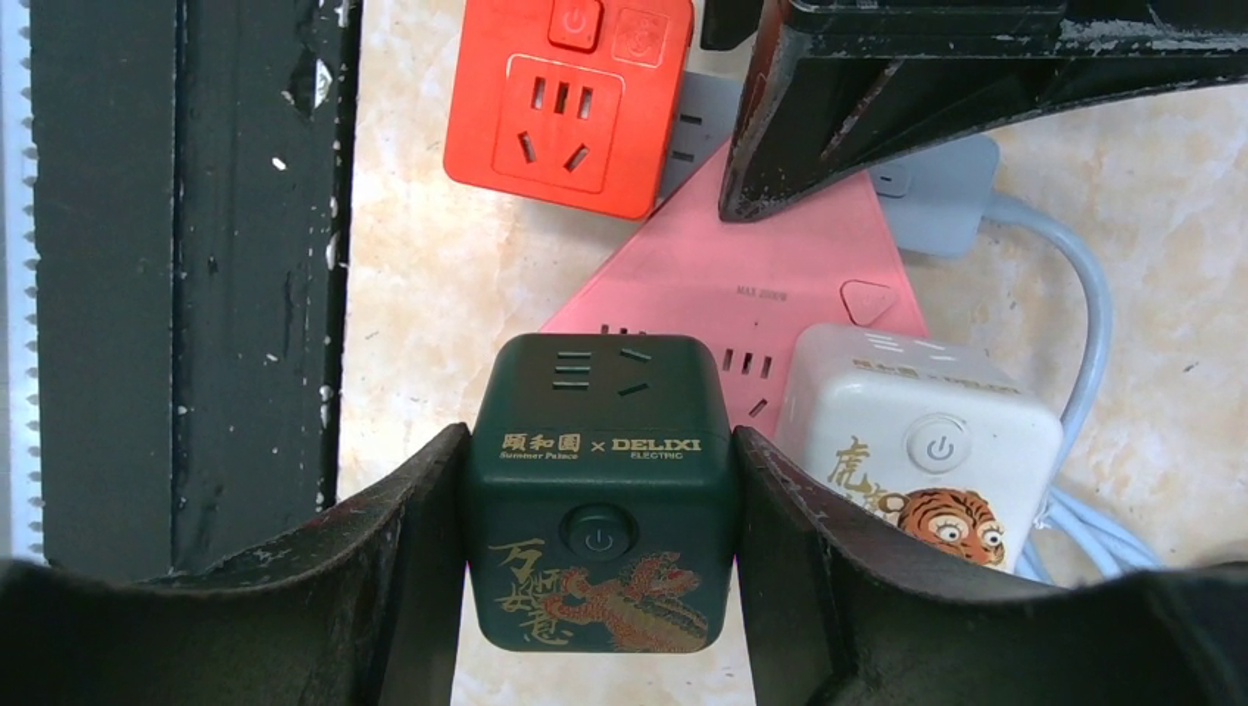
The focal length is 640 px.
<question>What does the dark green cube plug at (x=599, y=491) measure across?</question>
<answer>Best guess: 5.3 centimetres.</answer>
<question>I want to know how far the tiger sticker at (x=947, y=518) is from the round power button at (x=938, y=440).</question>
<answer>Around 2.1 centimetres, point to point.</answer>
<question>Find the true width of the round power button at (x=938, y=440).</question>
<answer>Something like 1.5 centimetres.</answer>
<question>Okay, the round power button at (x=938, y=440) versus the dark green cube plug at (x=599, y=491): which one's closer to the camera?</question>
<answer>I'd say the dark green cube plug.</answer>
